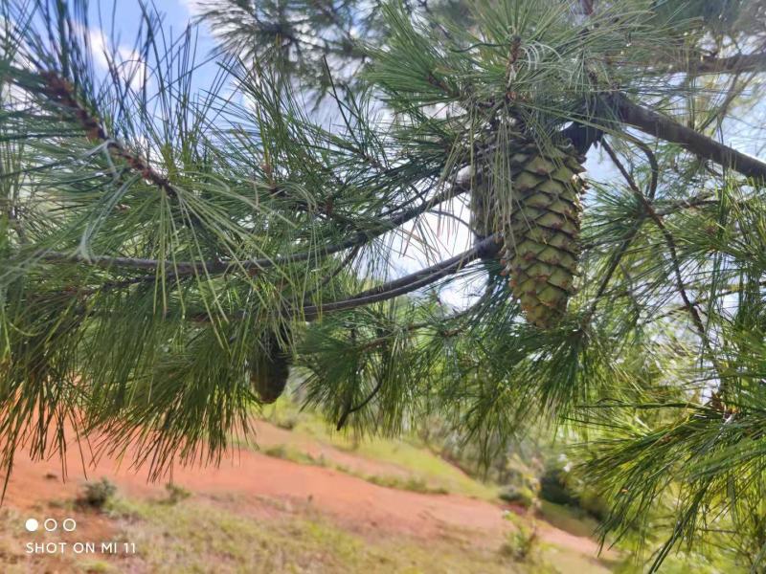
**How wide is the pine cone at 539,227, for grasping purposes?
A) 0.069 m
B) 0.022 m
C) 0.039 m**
A

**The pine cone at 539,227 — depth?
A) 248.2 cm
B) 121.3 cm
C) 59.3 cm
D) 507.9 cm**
C

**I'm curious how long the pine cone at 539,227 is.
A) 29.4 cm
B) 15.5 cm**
B

